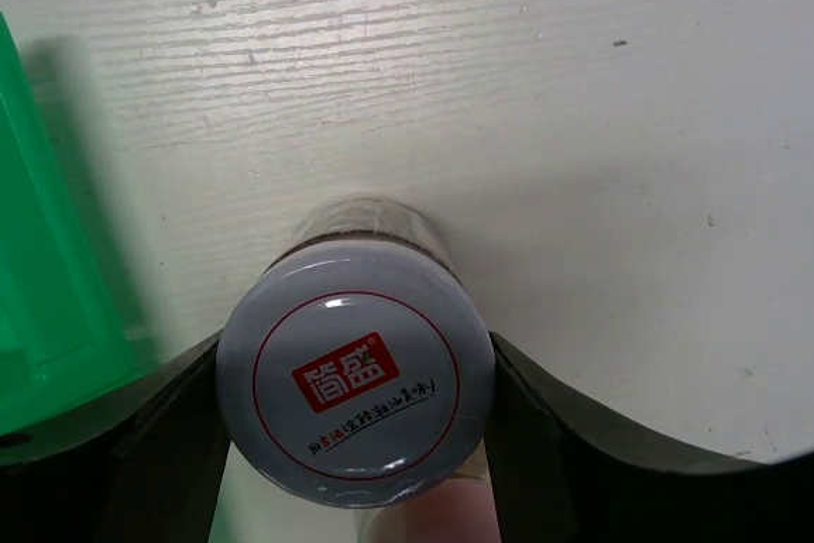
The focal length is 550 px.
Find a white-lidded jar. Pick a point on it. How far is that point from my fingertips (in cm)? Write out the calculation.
Where the fingertips would meet: at (360, 343), depth ≈ 14.9 cm
White-lidded jar: at (357, 351), depth ≈ 11.3 cm
Ahead = object depth - fingertip depth = 11.3 - 14.9 = -3.6 cm
Right of the fingertips ≈ 0.1 cm
Down from the fingertips ≈ -0.2 cm
Total distance = √(ahead² + right² + down²) = √((-3.6)² + 0.1² + (-0.2)²) = 3.6 cm
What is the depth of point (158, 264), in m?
0.209
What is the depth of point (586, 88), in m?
0.193
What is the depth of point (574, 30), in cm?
18.8
